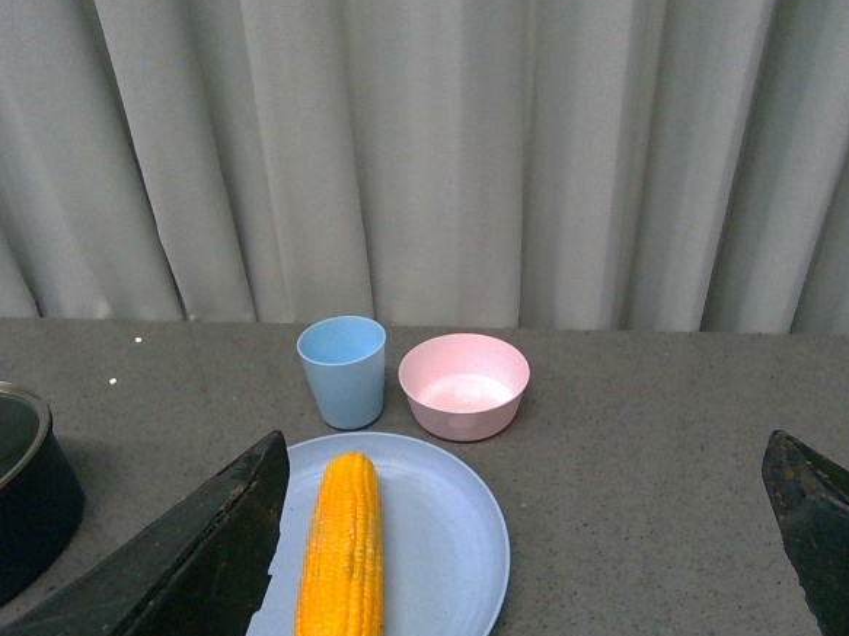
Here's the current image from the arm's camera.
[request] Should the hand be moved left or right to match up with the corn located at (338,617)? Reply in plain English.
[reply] In this image, the corn sits on the gripper's left.
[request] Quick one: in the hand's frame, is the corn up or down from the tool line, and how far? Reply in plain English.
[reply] The up/down offset of the corn from the tool axis, in the tool frame, is 23.4 cm down.
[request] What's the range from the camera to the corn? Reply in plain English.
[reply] As far as I can tell, the corn is 31.8 cm from the camera.
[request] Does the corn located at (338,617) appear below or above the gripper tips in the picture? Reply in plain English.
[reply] The corn located at (338,617) appears below the gripper tips in the picture.
